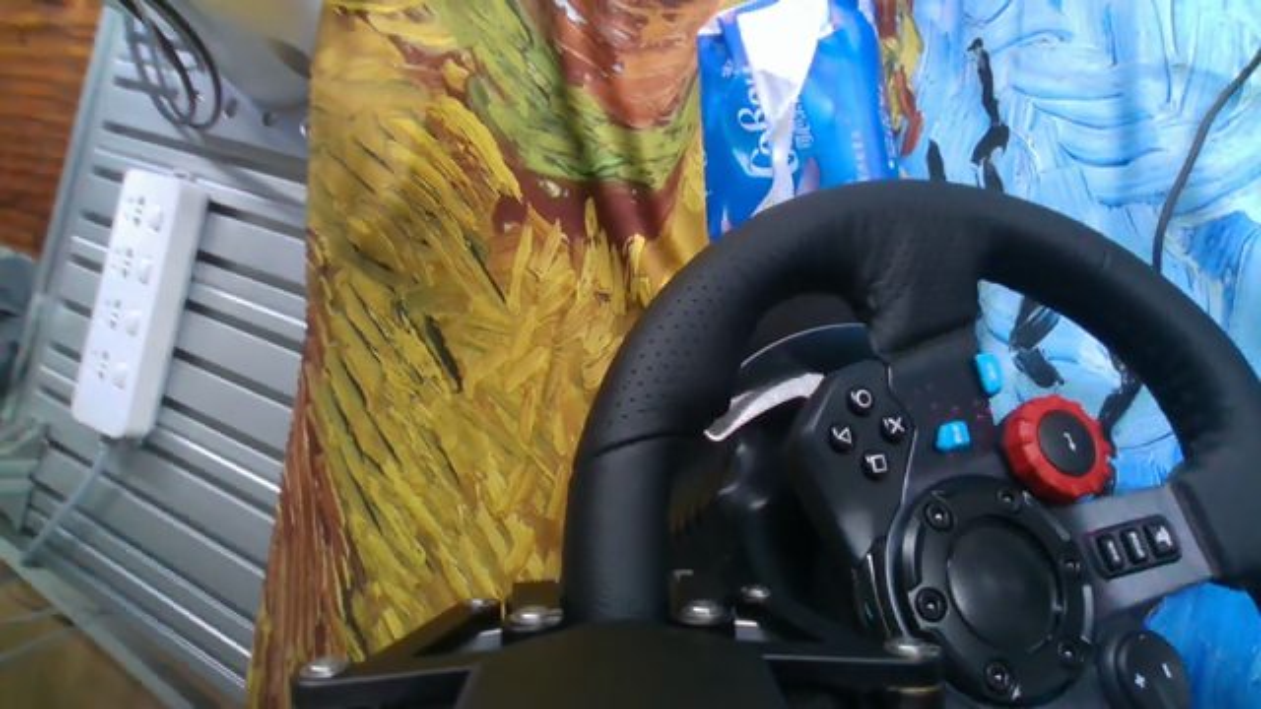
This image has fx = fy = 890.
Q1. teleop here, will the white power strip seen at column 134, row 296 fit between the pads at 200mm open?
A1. yes

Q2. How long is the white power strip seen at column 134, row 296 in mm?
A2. 197mm

